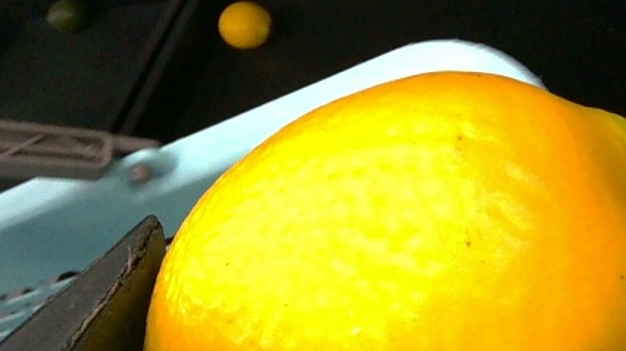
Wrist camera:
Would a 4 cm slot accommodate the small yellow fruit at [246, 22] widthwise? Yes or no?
No
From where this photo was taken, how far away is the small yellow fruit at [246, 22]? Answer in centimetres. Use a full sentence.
The small yellow fruit at [246, 22] lies at roughly 83.2 cm from the camera.
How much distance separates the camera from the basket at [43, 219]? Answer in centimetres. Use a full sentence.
The estimated depth of the basket at [43, 219] from the camera is 19.6 cm.
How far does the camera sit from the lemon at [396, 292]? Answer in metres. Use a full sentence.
From the viewpoint of this photo, the lemon at [396, 292] is 0.064 m away.
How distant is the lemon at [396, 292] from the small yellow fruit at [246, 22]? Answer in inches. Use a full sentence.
The small yellow fruit at [246, 22] and the lemon at [396, 292] sit about 31.2 in from each other.
